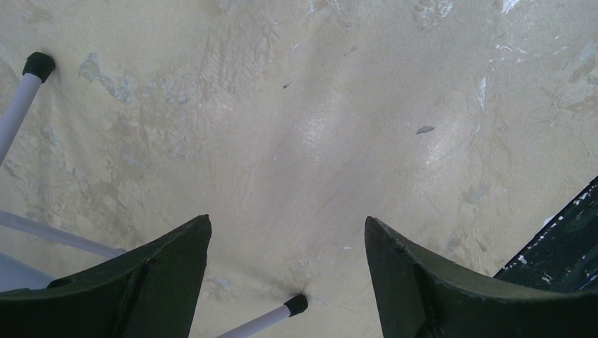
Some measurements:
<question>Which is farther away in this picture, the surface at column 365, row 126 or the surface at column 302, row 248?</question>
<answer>the surface at column 302, row 248</answer>
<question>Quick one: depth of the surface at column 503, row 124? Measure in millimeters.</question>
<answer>244 millimeters</answer>
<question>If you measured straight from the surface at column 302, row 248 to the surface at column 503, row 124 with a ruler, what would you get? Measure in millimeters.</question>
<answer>227 millimeters</answer>
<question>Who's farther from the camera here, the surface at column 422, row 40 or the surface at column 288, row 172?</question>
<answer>the surface at column 288, row 172</answer>
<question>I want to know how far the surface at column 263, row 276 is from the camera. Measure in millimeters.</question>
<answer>369 millimeters</answer>
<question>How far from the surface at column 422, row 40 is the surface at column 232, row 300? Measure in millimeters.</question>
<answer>370 millimeters</answer>
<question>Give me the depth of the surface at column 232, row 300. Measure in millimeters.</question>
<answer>400 millimeters</answer>
